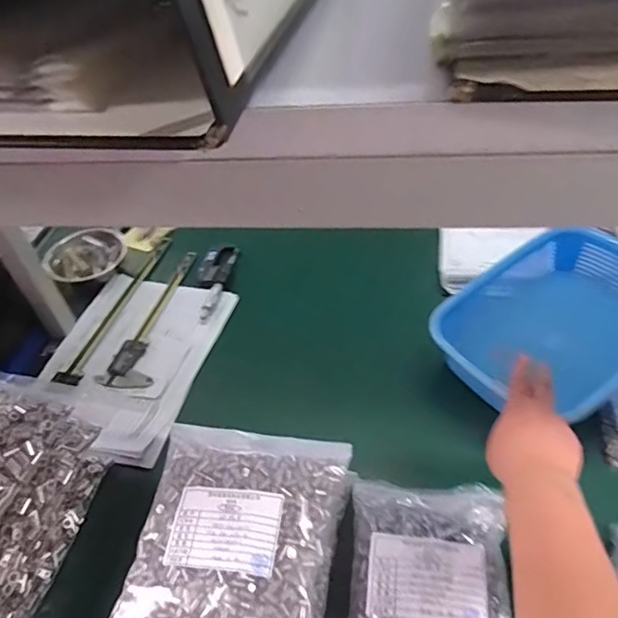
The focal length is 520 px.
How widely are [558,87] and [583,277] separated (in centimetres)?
67.1

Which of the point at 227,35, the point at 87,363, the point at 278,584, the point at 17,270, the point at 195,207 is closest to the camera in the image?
the point at 227,35

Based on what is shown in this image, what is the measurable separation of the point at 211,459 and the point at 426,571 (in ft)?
0.730

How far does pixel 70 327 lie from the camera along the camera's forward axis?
776 mm

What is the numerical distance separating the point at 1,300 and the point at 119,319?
0.169 meters

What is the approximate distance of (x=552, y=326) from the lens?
2.330 ft

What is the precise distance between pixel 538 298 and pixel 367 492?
391mm

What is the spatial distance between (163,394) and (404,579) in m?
0.389

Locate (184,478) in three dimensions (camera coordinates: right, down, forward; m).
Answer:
(-0.121, 0.166, 0.508)

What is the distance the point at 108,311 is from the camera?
81.3 cm

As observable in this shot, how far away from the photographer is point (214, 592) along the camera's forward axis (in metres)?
0.435

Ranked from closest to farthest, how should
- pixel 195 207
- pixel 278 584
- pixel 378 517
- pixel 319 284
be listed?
pixel 195 207 → pixel 278 584 → pixel 378 517 → pixel 319 284

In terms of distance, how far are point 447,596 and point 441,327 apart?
0.316 m

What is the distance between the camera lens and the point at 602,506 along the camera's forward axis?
0.564m

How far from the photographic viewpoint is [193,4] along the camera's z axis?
0.131m

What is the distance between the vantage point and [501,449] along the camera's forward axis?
446 millimetres

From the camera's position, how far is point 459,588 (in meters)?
0.435

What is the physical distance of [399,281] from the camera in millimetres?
821

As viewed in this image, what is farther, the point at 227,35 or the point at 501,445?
the point at 501,445

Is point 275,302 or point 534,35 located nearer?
point 534,35

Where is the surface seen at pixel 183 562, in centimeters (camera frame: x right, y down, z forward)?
(-10.9, 22.1, 45.4)

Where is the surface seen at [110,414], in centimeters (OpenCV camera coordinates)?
(-25.0, 13.3, 65.6)

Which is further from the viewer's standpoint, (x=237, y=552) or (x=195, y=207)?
(x=237, y=552)
